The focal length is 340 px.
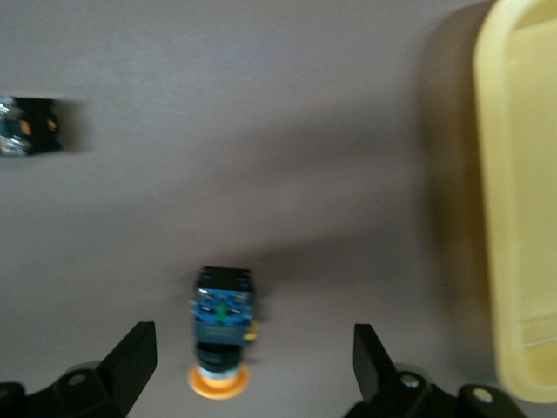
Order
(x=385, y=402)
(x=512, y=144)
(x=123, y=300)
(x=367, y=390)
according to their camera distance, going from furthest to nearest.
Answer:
(x=123, y=300)
(x=512, y=144)
(x=367, y=390)
(x=385, y=402)

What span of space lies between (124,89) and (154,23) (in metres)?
0.040

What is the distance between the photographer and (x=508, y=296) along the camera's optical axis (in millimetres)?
202

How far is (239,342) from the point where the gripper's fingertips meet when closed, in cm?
5.3

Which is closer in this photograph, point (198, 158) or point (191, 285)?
point (198, 158)

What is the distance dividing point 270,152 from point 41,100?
0.416ft

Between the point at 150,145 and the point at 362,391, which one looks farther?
the point at 150,145

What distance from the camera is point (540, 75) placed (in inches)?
7.61

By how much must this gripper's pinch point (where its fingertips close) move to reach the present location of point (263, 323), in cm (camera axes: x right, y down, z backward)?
(-0.2, 2.1, -7.7)

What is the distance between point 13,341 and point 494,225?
1.072 feet

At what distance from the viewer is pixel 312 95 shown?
7.72 inches

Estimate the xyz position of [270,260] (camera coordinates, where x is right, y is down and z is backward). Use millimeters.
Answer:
(-7, 34, -226)

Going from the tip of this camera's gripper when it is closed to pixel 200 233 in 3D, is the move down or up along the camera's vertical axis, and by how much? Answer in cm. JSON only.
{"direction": "up", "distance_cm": 4.4}

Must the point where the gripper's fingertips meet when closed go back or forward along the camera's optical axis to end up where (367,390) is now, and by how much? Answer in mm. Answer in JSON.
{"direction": "back", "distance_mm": 40}

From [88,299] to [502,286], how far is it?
10.54 inches

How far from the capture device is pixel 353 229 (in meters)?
0.221

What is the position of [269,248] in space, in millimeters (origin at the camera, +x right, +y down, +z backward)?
(-8, 25, -223)

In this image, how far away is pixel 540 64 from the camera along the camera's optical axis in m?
0.191

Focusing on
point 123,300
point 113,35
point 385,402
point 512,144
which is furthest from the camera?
point 123,300

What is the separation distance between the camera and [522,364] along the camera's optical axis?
0.218 metres

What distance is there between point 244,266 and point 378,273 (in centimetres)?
9.1

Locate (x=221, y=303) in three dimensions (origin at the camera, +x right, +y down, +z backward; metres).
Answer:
(-0.036, 0.056, -0.202)

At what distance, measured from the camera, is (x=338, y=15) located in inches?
7.24

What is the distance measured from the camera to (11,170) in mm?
203

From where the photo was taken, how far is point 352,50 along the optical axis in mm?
189

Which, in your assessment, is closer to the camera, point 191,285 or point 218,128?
point 218,128

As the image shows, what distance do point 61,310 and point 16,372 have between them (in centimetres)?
6.6
